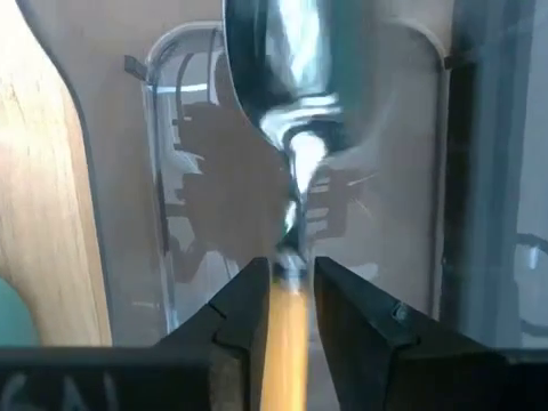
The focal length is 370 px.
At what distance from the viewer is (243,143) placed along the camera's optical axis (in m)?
0.151

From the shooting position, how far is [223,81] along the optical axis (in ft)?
0.479

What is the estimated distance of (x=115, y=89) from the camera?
140mm

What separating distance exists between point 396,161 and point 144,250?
4.48 inches

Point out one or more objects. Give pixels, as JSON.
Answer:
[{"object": "orange-handled spoon", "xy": [306, 155]}]

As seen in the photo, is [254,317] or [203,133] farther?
[203,133]

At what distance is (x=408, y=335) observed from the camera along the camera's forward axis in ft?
0.207

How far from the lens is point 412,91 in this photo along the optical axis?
15.9cm

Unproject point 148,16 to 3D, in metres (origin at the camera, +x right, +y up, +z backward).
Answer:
(-0.047, 0.071, -0.137)

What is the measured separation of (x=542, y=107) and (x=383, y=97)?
71 millimetres

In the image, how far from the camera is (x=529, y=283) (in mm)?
182

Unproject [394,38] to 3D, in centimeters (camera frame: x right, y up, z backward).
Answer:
(4.9, 6.8, -15.4)

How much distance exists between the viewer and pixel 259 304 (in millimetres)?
75

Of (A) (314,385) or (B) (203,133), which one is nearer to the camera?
(B) (203,133)

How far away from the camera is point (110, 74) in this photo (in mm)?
139

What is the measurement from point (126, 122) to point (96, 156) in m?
0.018

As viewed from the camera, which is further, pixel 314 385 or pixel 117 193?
pixel 314 385

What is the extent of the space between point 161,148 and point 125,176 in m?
0.018
